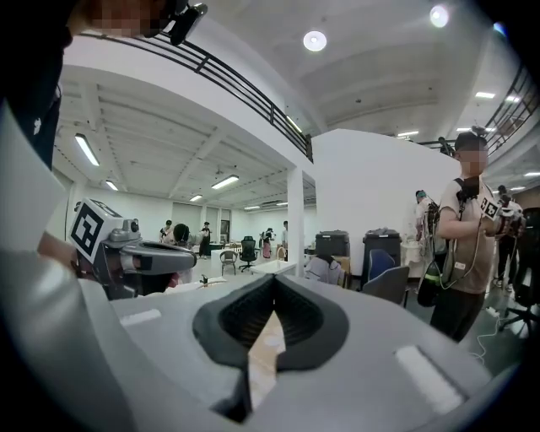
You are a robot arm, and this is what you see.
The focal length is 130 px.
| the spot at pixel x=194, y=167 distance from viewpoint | 94.3 in |
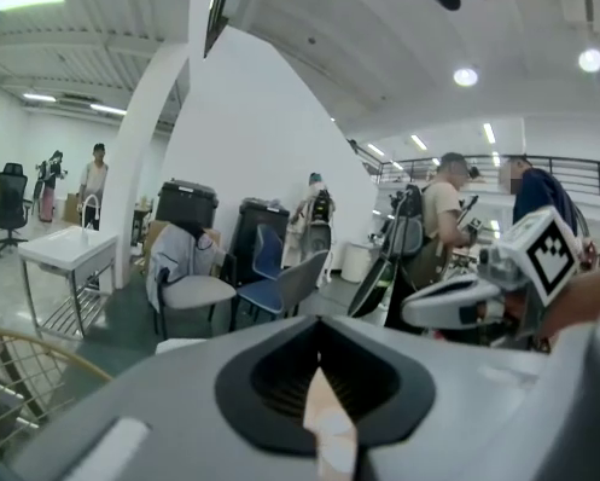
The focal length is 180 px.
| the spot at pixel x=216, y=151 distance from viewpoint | 87.3 in |
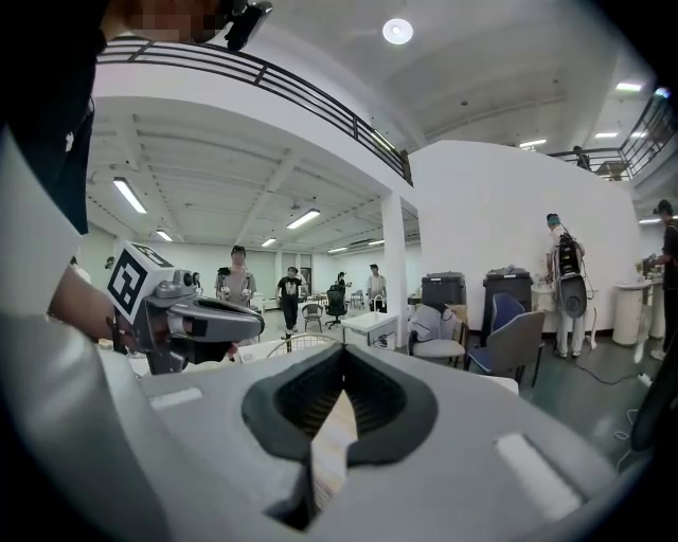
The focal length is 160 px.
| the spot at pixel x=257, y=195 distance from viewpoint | 101.3 in |
